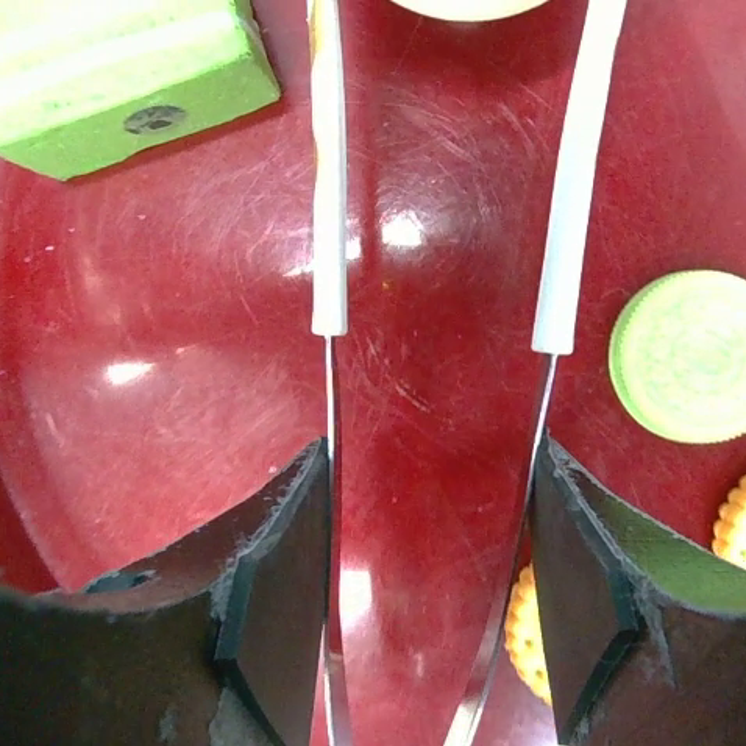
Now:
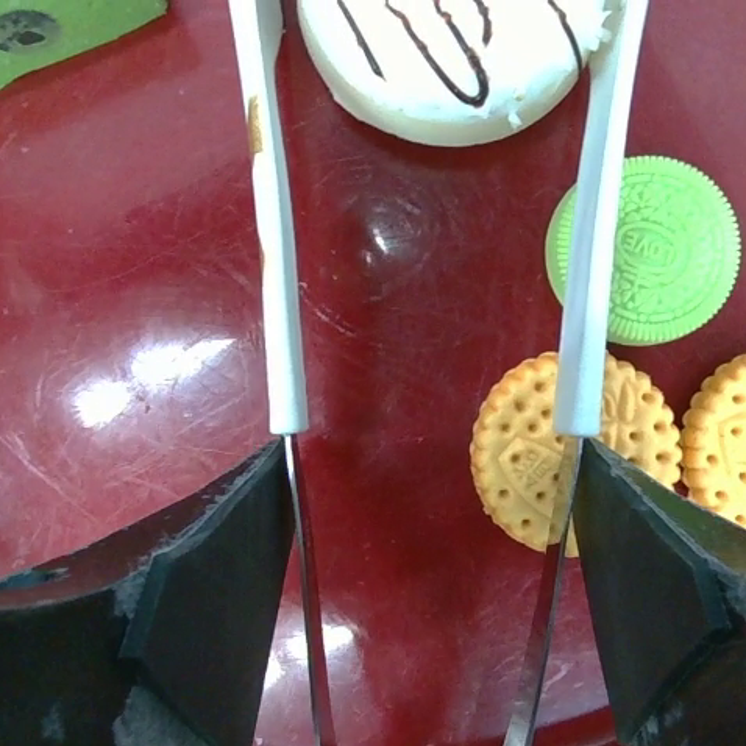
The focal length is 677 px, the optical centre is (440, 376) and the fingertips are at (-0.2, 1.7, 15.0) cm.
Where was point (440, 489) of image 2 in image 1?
[489, 553]
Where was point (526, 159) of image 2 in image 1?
[597, 257]
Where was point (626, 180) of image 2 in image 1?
[688, 292]
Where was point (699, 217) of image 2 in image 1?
out of view
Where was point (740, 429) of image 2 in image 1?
out of view
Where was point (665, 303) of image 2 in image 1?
[716, 409]
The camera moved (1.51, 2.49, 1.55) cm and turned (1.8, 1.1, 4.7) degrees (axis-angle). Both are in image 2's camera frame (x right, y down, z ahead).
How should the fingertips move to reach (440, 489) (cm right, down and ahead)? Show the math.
In image 1: (489, 553)
Lens distortion: small
Without the rotation = (489, 553) rotated by (-1.8, -1.1, -4.7) degrees = (492, 571)
Disparity in y = 571 - 489 = 82 px
Pixels from centre = 571 - 376 = 195 px
Depth = (focal length * move down - pixels from centre * move ahead) / disparity = (677 * 2.49 - 195 * 1.55) / 82 = (1685.73 - 302.25) / 82 = 1383.48 / 82 = 16.9 cm
Right of the camera = (x - centre x) * depth / focal length = (440 - 440) * 16.9 / 677 = 0.0 cm
Down from the camera = (y - centre y) * depth / focal length = (489 - 376) * 16.9 / 677 = 2.8 cm
From the fingertips = (right, down, depth) - fingertips = (0.0, 2.8, 16.9) - (-0.2, 1.7, 15.0) = (0.2, 1.1, 1.9) cm
Would the fingertips close on that exact spot? no
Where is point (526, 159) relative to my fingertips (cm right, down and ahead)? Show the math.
In image 1: (597, 257)
Lens distortion: small
Without the rotation = (597, 257) rotated by (-1.8, -1.1, -4.7) degrees = (573, 267)
Disparity in y = 267 - 159 = 108 px
Pixels from centre = 267 - 376 = -109 px
Depth = (focal length * move down - pixels from centre * move ahead) / disparity = (677 * 2.49 - (-109) * 1.55) / 108 = (1685.73 - (-168.95)) / 108 = 1854.68 / 108 = 17.2 cm
Right of the camera = (x - centre x) * depth / focal length = (526 - 440) * 17.2 / 677 = 2.2 cm
Down from the camera = (y - centre y) * depth / focal length = (159 - 376) * 17.2 / 677 = -5.5 cm
From the fingertips = (right, down, depth) - fingertips = (2.2, -5.5, 17.2) - (-0.2, 1.7, 15.0) = (2.4, -7.2, 2.2) cm
Would the fingertips close on that exact spot? no
